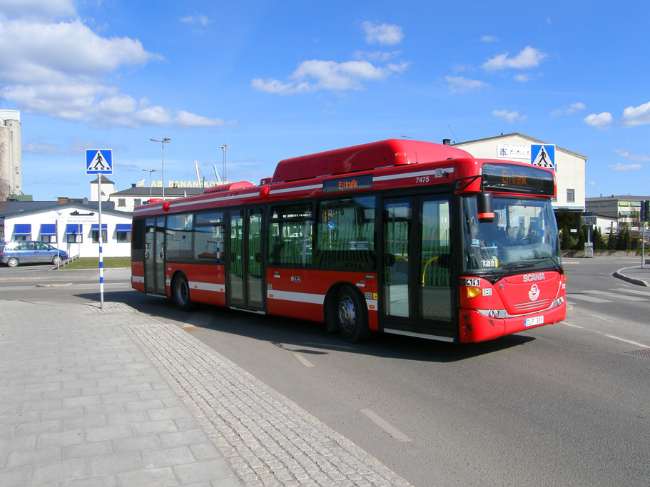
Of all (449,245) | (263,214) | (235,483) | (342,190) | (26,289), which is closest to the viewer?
(235,483)

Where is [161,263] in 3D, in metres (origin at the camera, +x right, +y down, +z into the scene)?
(-4.63, 0.57, 15.21)

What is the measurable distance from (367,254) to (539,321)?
2.82 meters

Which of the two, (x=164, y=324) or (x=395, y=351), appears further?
(x=164, y=324)

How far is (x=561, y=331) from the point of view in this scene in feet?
31.8

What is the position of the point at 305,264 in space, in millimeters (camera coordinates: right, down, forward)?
(-358, 400, 9966)

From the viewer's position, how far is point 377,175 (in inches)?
340

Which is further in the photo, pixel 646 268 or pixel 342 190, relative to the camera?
pixel 646 268

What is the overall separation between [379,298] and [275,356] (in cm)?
187

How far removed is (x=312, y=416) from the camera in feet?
17.5

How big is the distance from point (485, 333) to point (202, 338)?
5.35 m

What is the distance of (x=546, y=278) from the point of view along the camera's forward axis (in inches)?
313

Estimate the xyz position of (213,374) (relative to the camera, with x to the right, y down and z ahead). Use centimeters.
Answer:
(-142, 167, 683)

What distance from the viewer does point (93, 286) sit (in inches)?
896

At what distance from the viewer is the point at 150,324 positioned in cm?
1126

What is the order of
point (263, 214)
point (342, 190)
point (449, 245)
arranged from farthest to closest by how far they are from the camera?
point (263, 214)
point (342, 190)
point (449, 245)

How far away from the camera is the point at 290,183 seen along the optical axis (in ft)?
34.6

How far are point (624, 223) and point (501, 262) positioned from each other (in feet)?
164

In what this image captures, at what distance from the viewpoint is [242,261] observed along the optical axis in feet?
38.6

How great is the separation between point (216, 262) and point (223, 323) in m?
1.49

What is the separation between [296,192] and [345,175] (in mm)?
1365

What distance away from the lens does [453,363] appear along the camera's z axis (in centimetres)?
753

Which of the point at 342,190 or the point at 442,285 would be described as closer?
the point at 442,285
